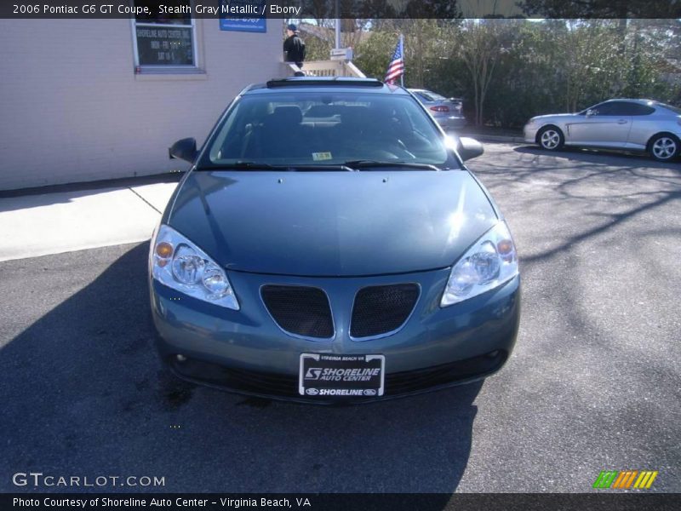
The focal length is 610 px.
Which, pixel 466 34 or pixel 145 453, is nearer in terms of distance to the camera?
pixel 145 453

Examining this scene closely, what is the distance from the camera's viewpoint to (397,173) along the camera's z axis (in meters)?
3.77

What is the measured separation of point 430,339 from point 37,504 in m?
1.77

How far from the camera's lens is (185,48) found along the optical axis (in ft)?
32.0

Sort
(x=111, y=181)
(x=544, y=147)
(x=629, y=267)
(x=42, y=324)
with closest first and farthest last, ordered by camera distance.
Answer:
(x=42, y=324) → (x=629, y=267) → (x=111, y=181) → (x=544, y=147)

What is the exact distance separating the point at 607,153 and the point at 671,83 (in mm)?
6210

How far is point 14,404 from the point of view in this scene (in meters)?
3.16

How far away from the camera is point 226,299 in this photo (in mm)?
2725

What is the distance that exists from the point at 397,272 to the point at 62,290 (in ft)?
10.3

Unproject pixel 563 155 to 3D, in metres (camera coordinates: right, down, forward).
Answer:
(4.92, -2.21, 13.38)

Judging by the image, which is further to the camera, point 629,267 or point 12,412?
point 629,267

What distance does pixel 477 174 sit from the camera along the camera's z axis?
10.4 m

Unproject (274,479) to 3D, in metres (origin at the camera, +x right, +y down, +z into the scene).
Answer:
(-0.29, 0.98, 2.64)

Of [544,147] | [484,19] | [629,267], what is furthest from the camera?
[484,19]

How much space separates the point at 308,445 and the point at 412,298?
87 cm

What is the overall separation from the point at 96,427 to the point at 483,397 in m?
2.01

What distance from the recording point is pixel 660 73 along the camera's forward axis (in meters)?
17.9

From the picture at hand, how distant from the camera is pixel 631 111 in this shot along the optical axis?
12961 mm

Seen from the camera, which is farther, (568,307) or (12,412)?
(568,307)

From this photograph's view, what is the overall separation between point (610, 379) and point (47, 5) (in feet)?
26.9

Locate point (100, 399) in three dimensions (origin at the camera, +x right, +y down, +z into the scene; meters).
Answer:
(-1.28, 0.77, 3.24)

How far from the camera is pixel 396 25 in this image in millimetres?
23922

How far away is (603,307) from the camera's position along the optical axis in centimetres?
453
